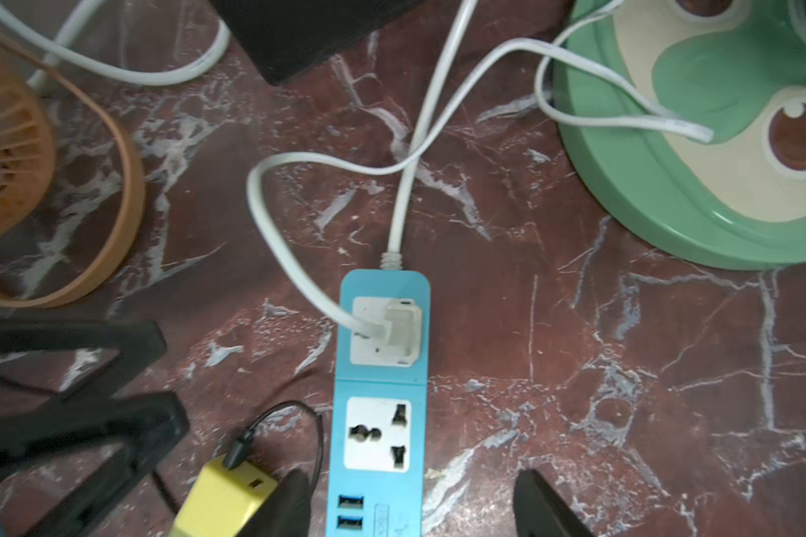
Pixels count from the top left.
In this image, the light-blue power strip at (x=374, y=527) sits on the gripper's left.
To be level with the light-blue power strip, the gripper must still advance 4.2 cm.
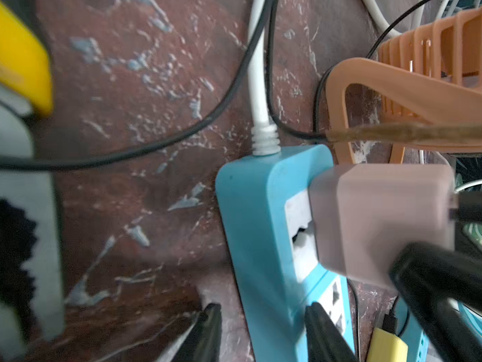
To be level with the light-blue power strip at (x=257, y=182), the gripper must still advance 1.1 cm.
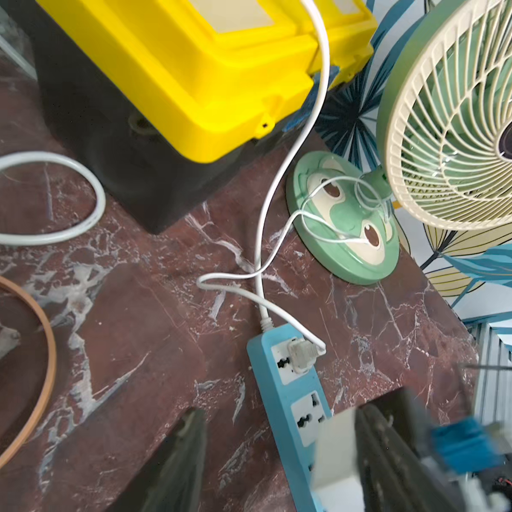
To be level with the light-blue power strip, the gripper must still advance 11.0 cm.
